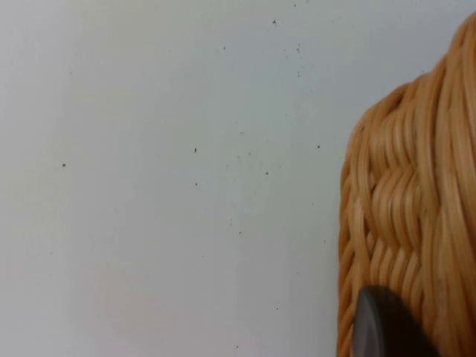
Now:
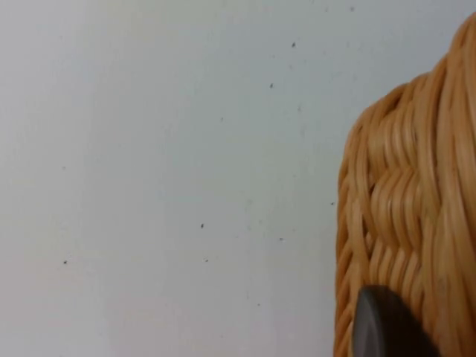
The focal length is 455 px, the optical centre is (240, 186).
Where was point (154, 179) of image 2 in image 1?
[154, 98]
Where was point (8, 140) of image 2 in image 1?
[19, 40]
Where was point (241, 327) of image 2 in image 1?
[224, 249]
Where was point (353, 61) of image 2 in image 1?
[351, 14]
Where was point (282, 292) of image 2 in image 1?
[265, 222]
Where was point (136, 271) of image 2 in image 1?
[131, 183]
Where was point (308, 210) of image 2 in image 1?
[296, 149]
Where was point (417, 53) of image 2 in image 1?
[410, 15]
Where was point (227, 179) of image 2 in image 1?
[223, 109]
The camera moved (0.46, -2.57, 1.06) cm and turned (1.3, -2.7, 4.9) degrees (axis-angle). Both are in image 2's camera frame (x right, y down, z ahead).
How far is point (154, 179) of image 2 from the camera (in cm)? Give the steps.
In image 1: (154, 98)
Lens distortion: small
With the camera's turn undone = (154, 98) rotated by (-1.3, 2.7, -4.9) degrees = (170, 116)
Shift in y = 116 - 179 = -63 px
Pixels from centre = 116 - 186 = -70 px
Depth = (focal length × move down - pixels from centre × move ahead) / shift = (455 × (-2.57) - (-70) × 1.06) / (-63) = (-1169.35 - (-74.2)) / (-63) = -1095.15 / (-63) = 17.4 cm
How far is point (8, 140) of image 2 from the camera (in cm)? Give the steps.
In image 1: (19, 40)
Lens distortion: small
With the camera's turn undone = (19, 40) rotated by (-1.3, 2.7, -4.9) degrees = (35, 72)
Shift in y = 72 - 140 = -68 px
Pixels from centre = 72 - 186 = -114 px
Depth = (focal length × move down - pixels from centre × move ahead) / shift = (455 × (-2.57) - (-114) × 1.06) / (-68) = (-1169.35 - (-120.84)) / (-68) = -1048.51 / (-68) = 15.4 cm
